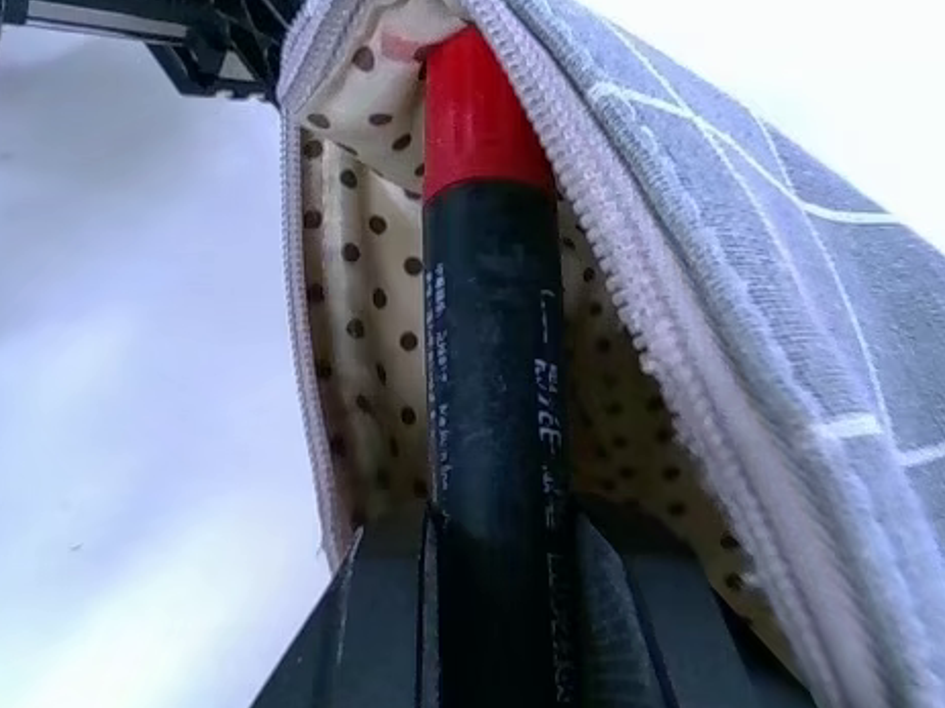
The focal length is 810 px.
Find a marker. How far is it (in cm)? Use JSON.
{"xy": [486, 315], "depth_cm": 9.9}
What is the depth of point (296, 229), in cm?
11.9
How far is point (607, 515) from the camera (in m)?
0.091
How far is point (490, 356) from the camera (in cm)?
9.7
